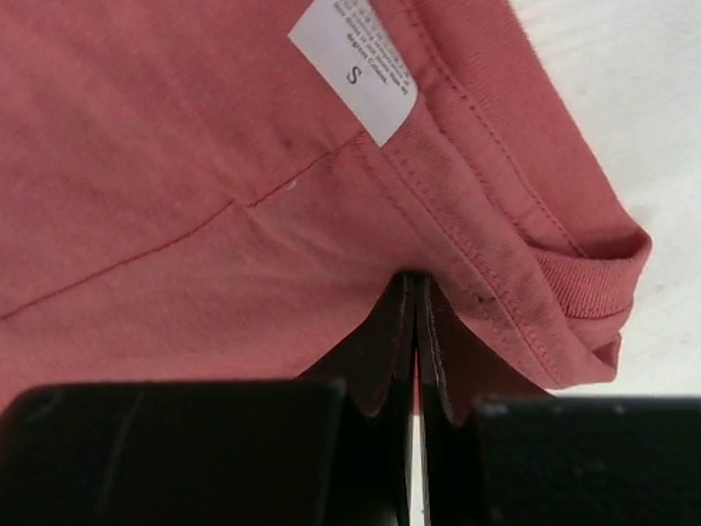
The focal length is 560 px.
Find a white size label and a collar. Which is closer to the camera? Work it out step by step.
White size label: pixel (356, 62), depth ≈ 11.5 cm
Collar: pixel (524, 197), depth ≈ 13.9 cm
Depths: 11.5 < 13.9
Answer: white size label
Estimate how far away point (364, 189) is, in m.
0.128
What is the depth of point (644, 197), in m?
0.155
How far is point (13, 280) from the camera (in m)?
0.127
